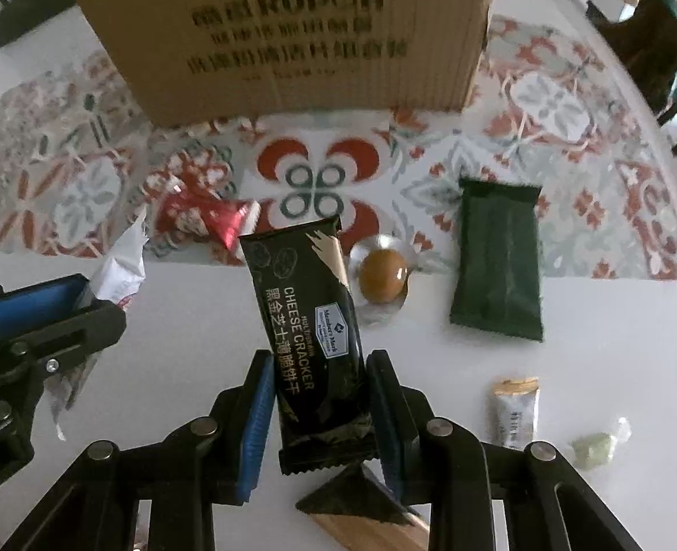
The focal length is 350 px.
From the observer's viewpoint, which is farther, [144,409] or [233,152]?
[233,152]

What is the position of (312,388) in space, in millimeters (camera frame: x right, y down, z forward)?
(-8, 36, 110)

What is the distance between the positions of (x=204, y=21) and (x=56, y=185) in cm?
20.0

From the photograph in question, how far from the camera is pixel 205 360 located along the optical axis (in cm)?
17.3

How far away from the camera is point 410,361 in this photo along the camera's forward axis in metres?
0.167

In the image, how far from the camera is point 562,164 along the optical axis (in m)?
0.202

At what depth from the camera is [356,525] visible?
13.0cm

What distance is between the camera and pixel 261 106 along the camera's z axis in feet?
0.711

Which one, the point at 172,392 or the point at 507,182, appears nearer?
the point at 172,392

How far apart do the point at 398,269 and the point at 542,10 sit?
393mm

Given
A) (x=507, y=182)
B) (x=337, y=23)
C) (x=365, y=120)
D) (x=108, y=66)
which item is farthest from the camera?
(x=108, y=66)

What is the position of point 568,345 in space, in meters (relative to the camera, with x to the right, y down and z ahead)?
(0.126, 0.039, 0.162)

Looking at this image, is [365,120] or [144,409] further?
[365,120]

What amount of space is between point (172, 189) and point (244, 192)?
0.147 ft

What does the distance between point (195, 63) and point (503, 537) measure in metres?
0.315

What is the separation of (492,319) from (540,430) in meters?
0.066

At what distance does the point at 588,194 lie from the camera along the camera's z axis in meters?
0.193

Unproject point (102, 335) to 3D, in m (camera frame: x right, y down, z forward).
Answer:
(-0.085, 0.023, 0.107)

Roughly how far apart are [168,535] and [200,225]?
16.2 cm

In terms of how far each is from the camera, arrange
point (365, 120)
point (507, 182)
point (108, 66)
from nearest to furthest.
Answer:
point (507, 182), point (365, 120), point (108, 66)

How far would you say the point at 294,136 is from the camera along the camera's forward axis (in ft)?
0.720

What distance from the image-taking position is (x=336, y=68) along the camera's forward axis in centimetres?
18.6

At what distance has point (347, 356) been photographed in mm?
112
